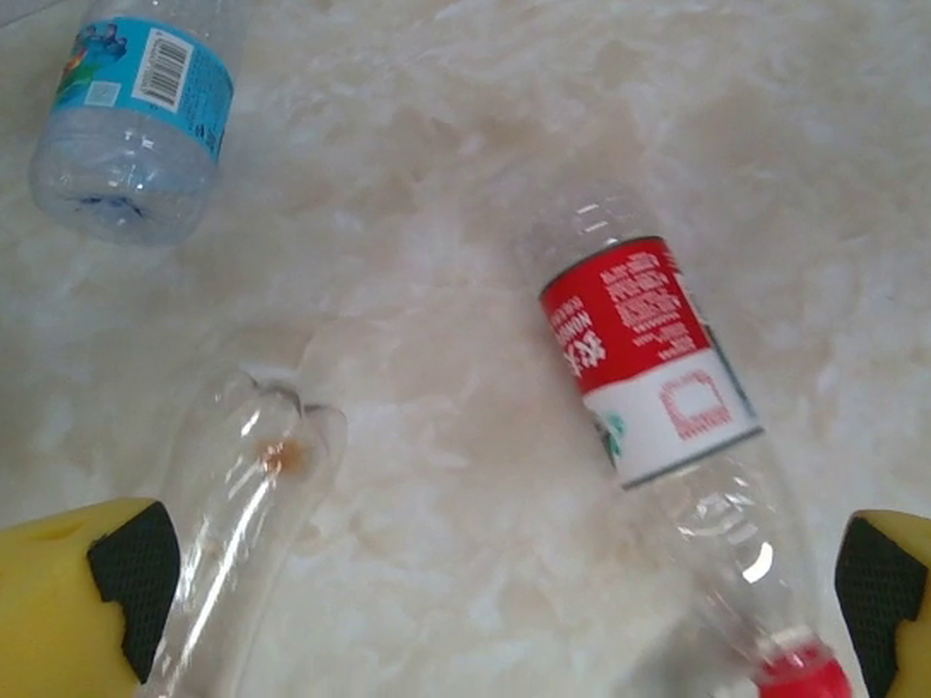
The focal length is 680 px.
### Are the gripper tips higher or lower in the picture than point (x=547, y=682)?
higher

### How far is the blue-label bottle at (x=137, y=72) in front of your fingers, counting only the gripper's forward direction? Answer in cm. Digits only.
22.6

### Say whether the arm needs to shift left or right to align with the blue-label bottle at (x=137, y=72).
left

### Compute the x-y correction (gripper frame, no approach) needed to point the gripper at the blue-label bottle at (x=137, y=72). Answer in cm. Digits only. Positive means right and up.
-15.7, 3.2

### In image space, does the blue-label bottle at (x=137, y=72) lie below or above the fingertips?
above

